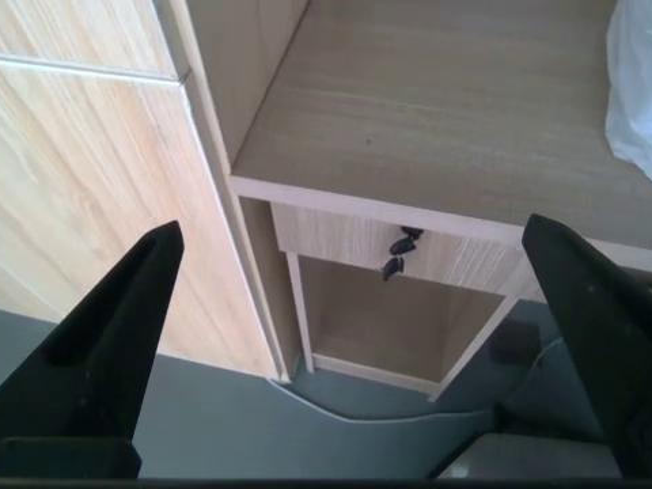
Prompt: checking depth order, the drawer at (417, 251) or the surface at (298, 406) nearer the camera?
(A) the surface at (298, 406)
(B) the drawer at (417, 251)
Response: B

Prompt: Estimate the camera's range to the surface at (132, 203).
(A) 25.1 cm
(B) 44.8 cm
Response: B

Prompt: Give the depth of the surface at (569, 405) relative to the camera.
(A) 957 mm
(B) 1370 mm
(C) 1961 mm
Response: A

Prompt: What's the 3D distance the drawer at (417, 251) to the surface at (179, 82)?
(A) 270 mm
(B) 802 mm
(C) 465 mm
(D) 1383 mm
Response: A

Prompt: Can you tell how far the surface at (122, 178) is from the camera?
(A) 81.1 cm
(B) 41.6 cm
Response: B

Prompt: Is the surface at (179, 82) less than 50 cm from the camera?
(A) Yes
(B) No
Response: A

